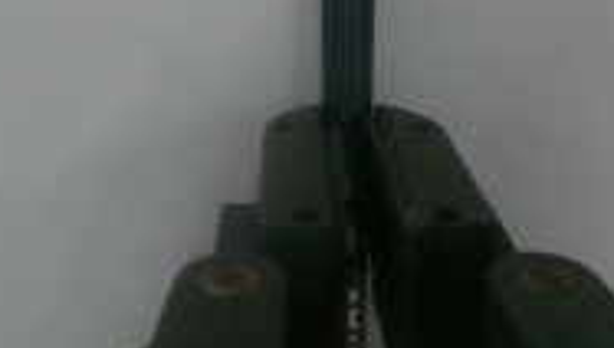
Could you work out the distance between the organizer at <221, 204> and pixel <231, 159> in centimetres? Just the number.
not in this picture
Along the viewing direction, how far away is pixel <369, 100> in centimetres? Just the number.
10.1
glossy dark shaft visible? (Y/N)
Y
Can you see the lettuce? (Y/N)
N
